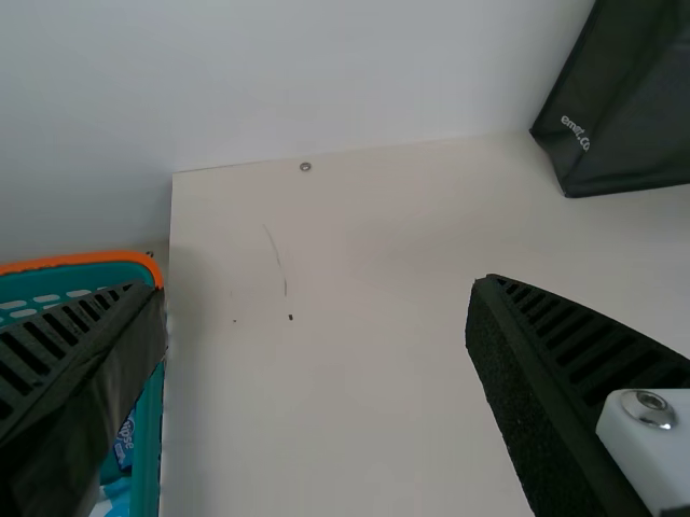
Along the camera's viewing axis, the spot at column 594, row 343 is eighty-five millimetres out.
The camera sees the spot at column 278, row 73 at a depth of four hundred forty-two millimetres.
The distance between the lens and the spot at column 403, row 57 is four hundred fifty-three millimetres.
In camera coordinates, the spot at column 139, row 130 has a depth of four hundred sixty-seven millimetres.
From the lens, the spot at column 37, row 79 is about three hundred ninety-seven millimetres away.
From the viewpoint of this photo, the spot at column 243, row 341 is four hundred twenty-four millimetres away.
